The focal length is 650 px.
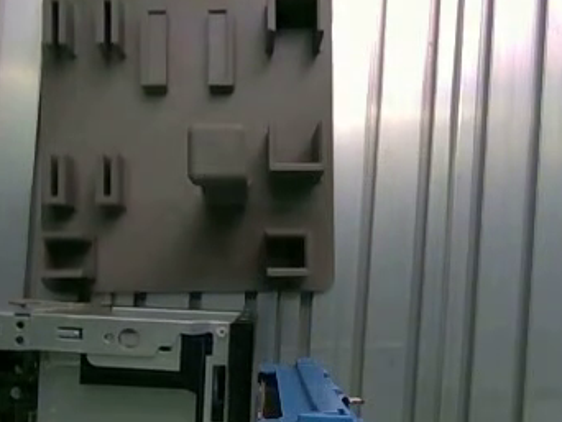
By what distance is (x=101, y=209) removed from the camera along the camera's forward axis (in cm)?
46.0

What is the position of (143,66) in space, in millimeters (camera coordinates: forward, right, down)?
(466, -96, -100)

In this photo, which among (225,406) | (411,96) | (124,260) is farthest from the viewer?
(411,96)

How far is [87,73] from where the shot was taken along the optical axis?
474mm

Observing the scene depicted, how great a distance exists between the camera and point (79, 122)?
47.0 centimetres

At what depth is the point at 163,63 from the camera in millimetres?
469

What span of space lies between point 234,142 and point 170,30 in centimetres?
18.2

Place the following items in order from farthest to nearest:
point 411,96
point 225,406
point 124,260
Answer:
point 411,96, point 124,260, point 225,406

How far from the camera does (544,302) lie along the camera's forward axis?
1.543 feet

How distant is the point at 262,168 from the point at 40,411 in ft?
0.767

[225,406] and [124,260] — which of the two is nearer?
[225,406]

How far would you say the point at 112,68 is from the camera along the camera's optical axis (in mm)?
475

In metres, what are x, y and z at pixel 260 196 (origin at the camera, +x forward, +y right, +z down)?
(0.466, -0.015, -0.010)

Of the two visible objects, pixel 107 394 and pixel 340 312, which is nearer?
pixel 107 394

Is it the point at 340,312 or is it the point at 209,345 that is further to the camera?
the point at 340,312

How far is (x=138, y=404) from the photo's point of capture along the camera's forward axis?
29.8cm

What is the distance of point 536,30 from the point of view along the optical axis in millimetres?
499

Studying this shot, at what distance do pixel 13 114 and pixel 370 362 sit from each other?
1.028ft

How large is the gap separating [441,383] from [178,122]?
26.6 cm

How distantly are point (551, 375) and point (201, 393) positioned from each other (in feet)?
0.957

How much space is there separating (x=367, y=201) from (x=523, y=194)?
0.376 feet

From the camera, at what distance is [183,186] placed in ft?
1.525

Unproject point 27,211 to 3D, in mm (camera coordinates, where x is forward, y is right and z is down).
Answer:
(466, -182, 0)
